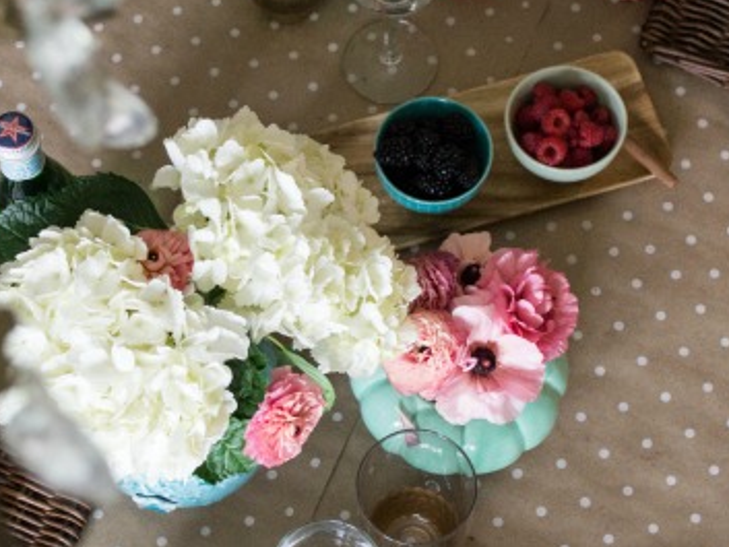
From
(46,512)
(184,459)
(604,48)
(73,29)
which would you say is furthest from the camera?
(604,48)

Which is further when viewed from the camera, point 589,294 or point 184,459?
point 589,294

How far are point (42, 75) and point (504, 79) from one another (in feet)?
3.27

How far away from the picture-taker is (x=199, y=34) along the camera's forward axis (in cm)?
125

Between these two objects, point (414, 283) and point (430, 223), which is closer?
point (414, 283)

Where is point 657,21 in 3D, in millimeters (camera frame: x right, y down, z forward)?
(274, -236, 1230)

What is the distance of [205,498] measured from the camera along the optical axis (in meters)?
1.04

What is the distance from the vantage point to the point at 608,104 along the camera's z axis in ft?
3.84

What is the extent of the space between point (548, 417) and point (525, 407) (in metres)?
0.02

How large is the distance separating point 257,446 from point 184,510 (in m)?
0.21

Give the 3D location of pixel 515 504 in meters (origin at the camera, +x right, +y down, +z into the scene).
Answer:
(0.13, 0.19, 1.10)

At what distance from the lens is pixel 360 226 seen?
92 centimetres

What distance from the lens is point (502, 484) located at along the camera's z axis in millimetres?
1106

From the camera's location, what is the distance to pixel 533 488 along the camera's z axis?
1.11 meters

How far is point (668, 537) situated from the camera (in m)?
1.09

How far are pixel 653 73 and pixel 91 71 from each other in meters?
1.03

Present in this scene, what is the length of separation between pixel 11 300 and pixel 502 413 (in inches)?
16.9

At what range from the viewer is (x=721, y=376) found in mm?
1144

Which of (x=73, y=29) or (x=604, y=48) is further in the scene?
(x=604, y=48)

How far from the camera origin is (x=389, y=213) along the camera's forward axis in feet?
3.82

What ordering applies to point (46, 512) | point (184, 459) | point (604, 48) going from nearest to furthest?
1. point (184, 459)
2. point (46, 512)
3. point (604, 48)

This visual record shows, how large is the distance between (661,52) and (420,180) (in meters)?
0.27

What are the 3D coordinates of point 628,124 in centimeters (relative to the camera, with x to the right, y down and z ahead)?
(24, -14, 121)
